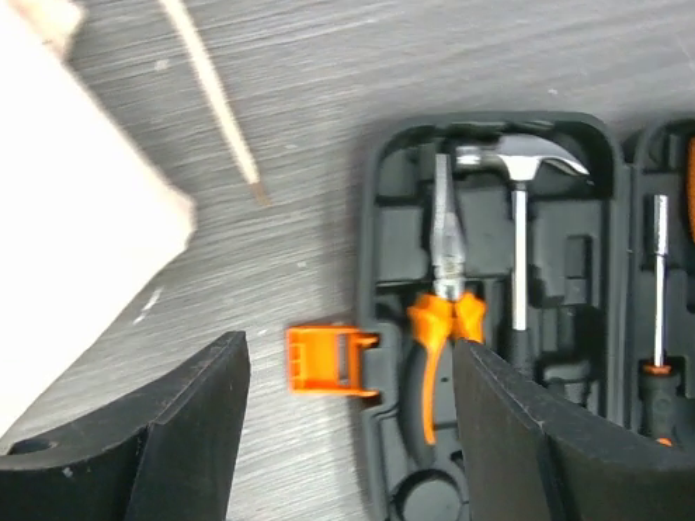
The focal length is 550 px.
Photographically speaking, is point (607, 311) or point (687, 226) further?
point (687, 226)

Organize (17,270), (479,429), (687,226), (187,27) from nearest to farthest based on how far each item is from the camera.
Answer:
(479,429) → (17,270) → (187,27) → (687,226)

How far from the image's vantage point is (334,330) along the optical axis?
29.5 cm

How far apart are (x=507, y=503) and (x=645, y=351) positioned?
0.878 ft

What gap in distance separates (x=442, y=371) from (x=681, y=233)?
17.0 centimetres

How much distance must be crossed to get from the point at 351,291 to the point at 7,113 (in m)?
0.183

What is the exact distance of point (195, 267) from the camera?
294 millimetres

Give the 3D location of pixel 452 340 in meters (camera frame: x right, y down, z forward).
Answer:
(0.057, 0.043, 0.295)

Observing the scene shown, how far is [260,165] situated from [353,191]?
0.170 feet

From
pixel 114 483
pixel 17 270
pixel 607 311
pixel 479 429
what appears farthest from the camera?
pixel 607 311

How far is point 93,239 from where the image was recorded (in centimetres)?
26.5

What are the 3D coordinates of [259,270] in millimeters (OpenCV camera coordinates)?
(-48, 6, 299)

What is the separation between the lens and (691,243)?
32.8cm

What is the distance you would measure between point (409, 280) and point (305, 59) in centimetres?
12.9

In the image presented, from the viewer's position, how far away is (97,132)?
0.256 metres

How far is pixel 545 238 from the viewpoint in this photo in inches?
11.80

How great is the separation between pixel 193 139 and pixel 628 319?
25.7 centimetres

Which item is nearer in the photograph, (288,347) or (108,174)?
(108,174)

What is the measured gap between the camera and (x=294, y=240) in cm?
30.2

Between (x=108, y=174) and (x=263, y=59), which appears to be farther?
(x=263, y=59)

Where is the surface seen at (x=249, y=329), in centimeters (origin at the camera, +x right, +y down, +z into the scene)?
(-5.3, 3.8, 30.1)

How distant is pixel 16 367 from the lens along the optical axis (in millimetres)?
270

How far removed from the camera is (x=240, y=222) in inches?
11.66
